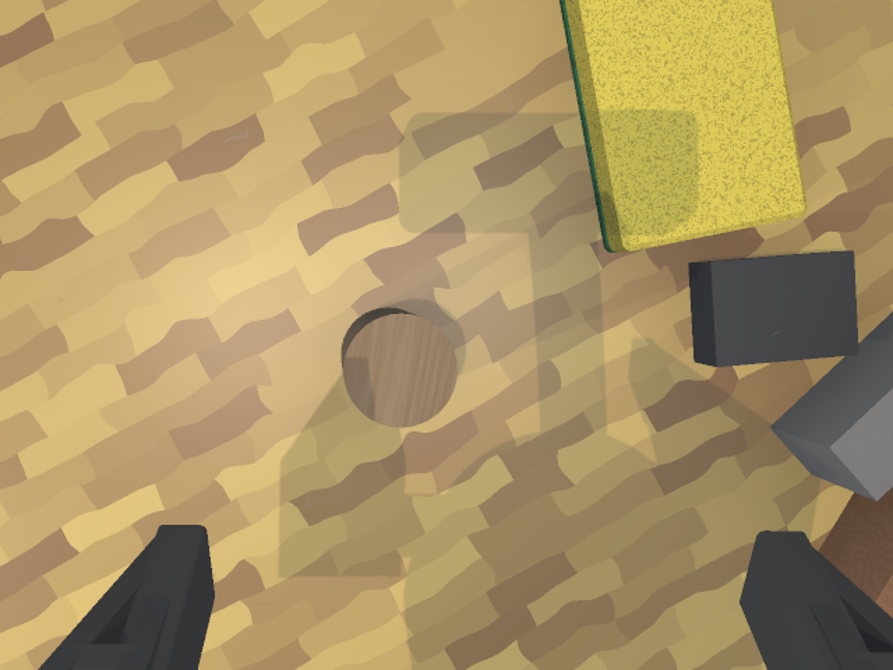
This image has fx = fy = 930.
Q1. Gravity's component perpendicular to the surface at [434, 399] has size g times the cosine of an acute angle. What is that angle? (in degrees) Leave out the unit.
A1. 0

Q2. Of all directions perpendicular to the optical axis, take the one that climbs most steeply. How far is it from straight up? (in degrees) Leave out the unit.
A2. 82

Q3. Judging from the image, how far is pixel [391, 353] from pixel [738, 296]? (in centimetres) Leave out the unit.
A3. 13.7

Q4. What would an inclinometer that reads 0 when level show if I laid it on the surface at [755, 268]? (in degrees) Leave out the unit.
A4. 0

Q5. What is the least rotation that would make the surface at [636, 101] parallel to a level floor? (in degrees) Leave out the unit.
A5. 0

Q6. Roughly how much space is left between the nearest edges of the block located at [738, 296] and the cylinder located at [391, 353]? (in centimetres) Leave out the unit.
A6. 10.0

